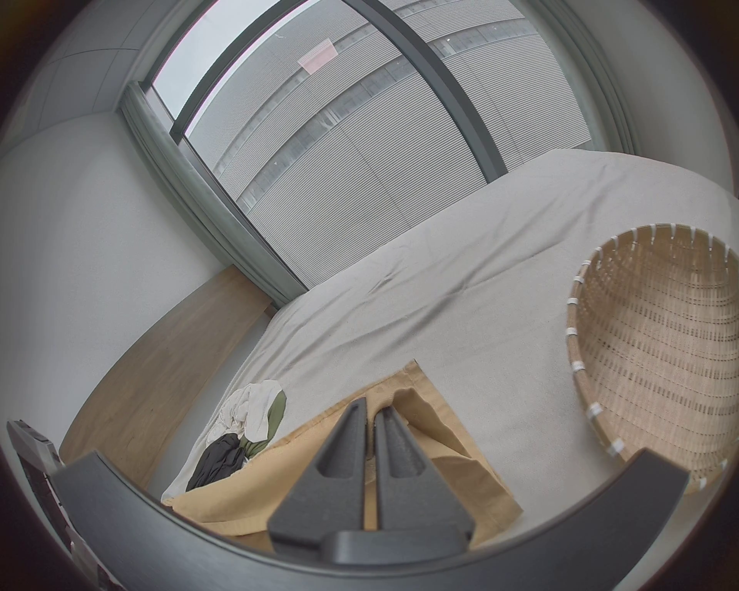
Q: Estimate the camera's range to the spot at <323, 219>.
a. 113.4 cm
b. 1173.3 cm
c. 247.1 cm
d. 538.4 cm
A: a
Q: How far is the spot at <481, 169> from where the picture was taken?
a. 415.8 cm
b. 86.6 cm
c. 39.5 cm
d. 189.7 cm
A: b
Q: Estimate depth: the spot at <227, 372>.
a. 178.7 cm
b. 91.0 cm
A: b
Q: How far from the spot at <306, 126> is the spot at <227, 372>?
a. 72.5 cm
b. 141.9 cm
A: b
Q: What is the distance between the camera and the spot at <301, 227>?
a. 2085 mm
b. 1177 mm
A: b
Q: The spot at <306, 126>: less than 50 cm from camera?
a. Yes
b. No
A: b
